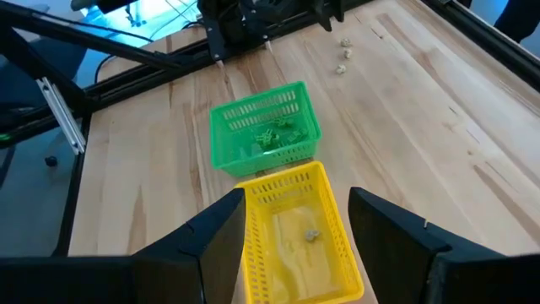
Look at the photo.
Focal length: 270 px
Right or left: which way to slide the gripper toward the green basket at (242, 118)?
left

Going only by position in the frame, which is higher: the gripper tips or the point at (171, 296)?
the gripper tips

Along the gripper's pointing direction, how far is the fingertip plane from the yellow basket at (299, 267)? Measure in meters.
0.160

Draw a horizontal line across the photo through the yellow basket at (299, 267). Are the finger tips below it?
no

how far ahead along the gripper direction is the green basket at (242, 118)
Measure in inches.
13.3

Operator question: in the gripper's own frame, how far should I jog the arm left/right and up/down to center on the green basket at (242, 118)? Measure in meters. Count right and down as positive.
(-0.065, 0.050)

